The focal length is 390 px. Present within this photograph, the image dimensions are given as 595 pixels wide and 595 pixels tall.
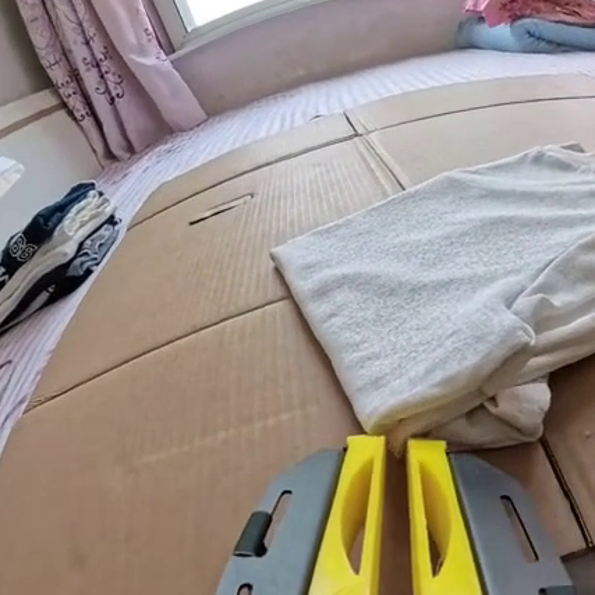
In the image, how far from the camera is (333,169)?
0.760 m

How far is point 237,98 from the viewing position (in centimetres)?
256.6

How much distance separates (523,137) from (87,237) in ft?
3.026

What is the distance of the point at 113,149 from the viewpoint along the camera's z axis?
2439 millimetres

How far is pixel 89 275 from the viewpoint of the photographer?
86.7 centimetres

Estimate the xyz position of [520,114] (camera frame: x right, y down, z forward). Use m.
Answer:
(0.458, -0.449, 0.781)

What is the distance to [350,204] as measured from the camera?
1.953 feet

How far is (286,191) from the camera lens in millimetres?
738

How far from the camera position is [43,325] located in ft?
2.528

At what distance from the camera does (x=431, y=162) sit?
654mm

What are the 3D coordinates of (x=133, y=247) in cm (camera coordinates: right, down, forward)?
(-34.0, -11.9, 82.0)

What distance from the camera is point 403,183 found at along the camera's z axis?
0.611 m

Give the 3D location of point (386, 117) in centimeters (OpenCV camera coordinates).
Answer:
(20.5, -48.0, 100.0)
